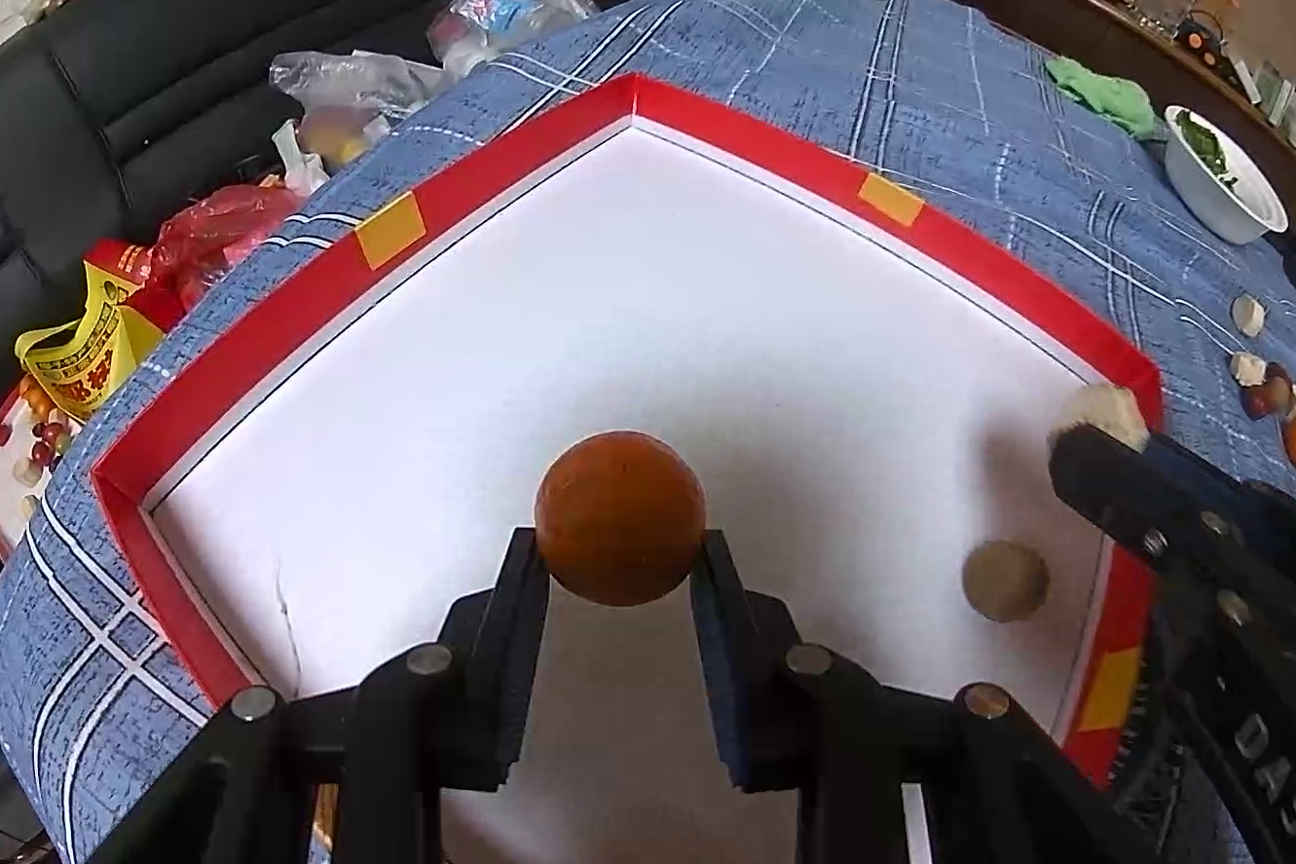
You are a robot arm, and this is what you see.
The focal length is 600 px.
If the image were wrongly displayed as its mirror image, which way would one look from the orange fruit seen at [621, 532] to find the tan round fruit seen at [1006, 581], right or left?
left
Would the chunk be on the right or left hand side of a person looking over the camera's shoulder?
right
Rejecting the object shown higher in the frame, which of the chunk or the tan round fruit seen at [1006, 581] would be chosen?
the tan round fruit
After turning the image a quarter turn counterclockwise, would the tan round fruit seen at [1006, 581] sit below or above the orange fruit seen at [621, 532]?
above
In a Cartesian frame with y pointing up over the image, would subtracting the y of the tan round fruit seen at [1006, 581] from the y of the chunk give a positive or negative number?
positive
